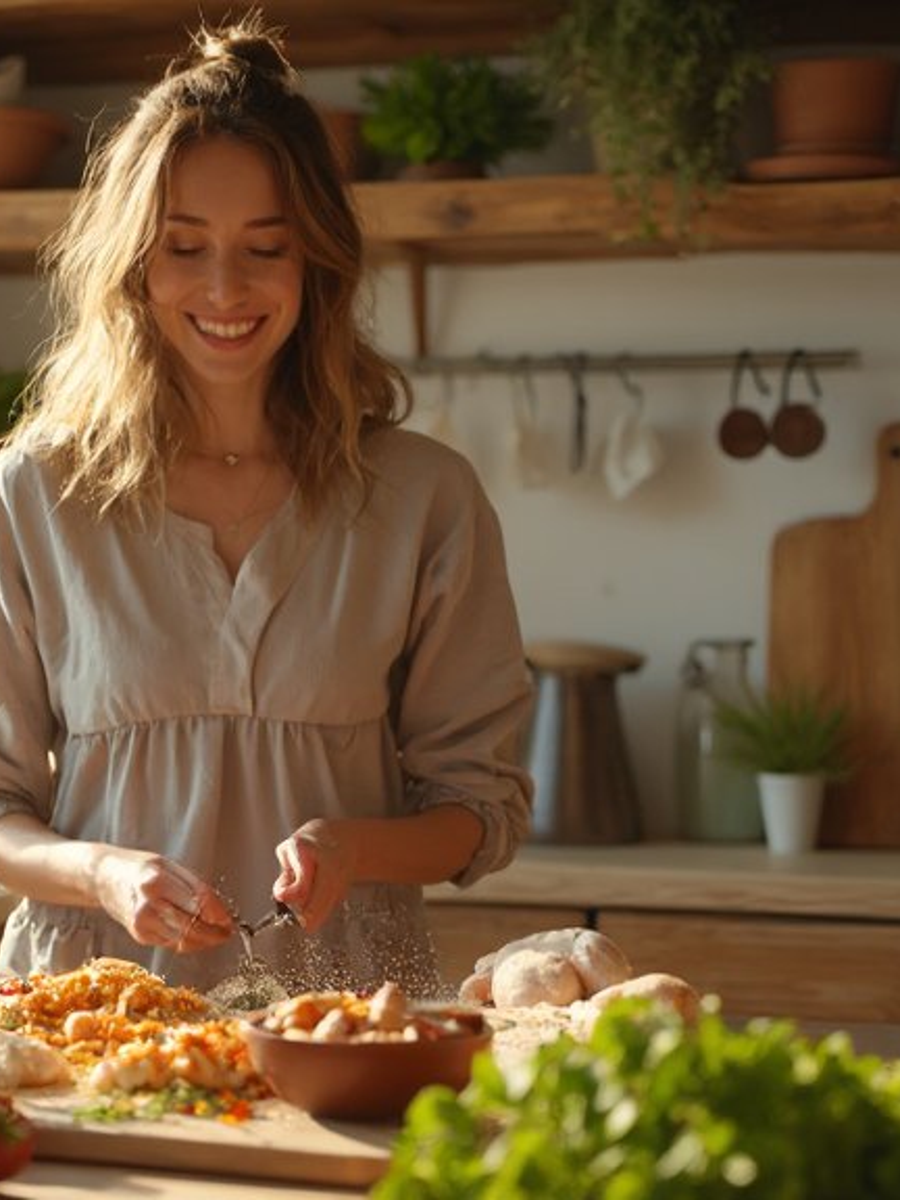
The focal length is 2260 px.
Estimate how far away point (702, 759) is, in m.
3.625
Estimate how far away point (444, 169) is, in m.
3.488
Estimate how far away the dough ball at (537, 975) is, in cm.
174.5
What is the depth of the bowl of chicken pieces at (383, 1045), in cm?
142.1
